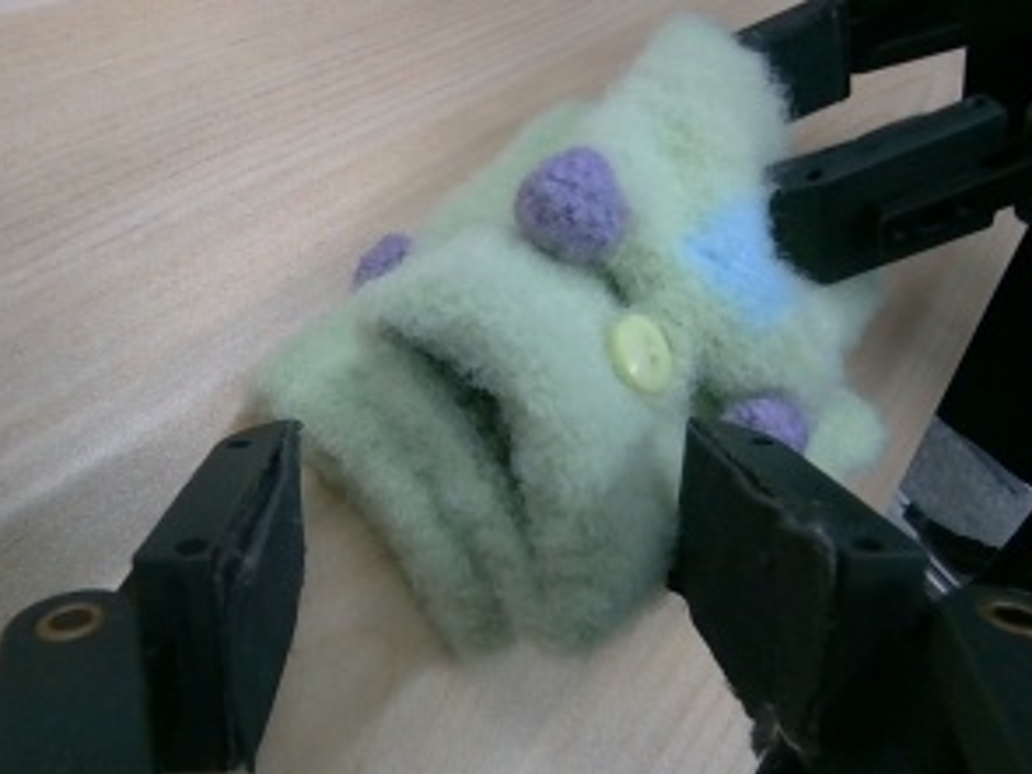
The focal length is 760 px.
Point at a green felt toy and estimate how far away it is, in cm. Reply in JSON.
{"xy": [589, 309], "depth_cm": 10.8}
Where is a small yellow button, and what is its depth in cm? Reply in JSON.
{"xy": [641, 358], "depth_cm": 10.7}
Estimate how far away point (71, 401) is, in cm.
11.2
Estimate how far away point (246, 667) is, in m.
0.07
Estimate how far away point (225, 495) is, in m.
0.07
